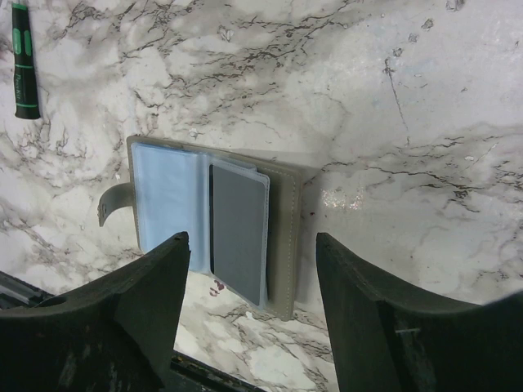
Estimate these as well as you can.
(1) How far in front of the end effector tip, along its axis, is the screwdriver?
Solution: Roughly 18.7 cm ahead of the tips.
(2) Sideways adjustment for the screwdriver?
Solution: 21.8 cm left.
